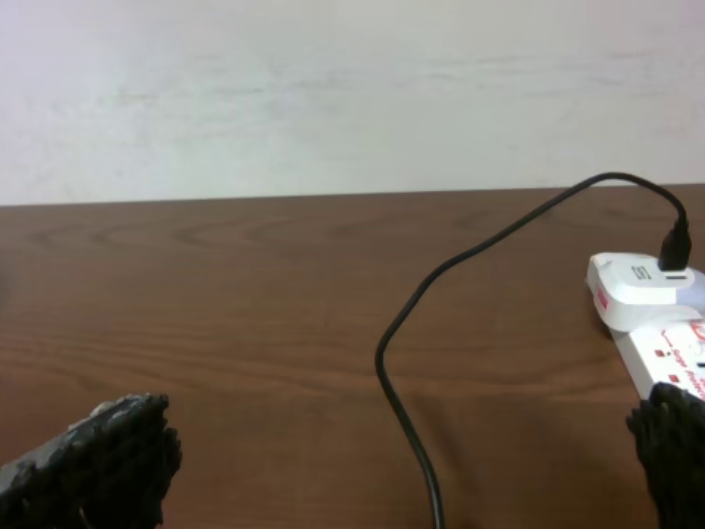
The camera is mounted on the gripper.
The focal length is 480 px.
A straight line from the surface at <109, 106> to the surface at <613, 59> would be 60.3 cm long.
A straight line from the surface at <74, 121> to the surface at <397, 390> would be 56.7 cm long.
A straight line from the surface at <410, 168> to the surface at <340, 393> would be 34.9 cm long.
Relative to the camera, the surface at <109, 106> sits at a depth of 62.0 cm.
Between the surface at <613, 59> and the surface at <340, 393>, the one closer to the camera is the surface at <340, 393>.
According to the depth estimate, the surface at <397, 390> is 32.8 cm from the camera.
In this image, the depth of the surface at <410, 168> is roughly 59.9 cm.
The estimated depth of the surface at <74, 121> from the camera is 64.0 cm.
